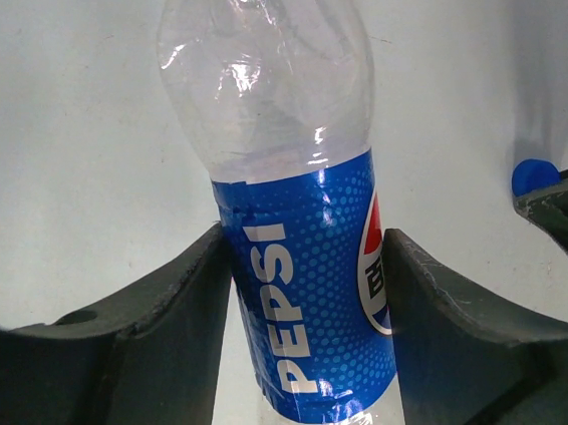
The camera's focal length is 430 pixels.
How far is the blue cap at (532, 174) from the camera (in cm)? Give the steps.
True span ≈ 3.1 cm
Edge pixels: (512, 182), (555, 167)
Span in pixels = √((555 − 512)² + (182 − 167)²) = 46 px
Distance = focal length × true span ÷ span in pixels = 430 × 3.1 ÷ 46 = 29.0 cm
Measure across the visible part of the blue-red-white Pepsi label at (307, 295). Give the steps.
True span ≈ 4.4 cm
Edge pixels: (241, 309), (383, 281)
Span in pixels = √((383 − 241)² + (309 − 281)²) = 145 px
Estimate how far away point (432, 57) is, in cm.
26.6
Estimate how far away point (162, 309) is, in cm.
8.0
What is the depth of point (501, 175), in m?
0.286
